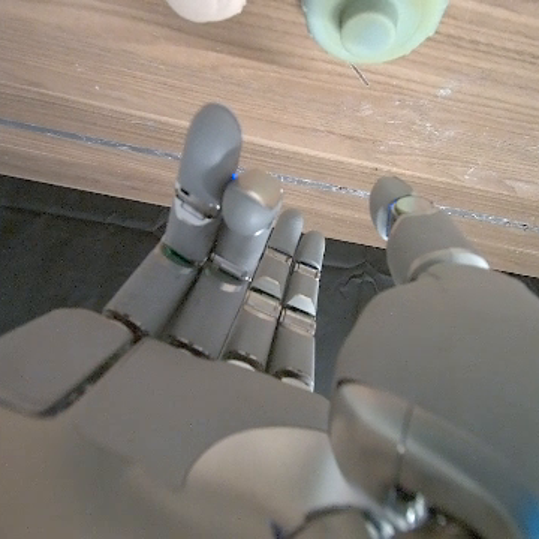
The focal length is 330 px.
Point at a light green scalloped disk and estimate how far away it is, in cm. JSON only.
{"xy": [370, 30], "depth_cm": 14.8}
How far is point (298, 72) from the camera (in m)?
0.222
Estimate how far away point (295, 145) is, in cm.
31.8
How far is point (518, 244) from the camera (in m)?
0.508
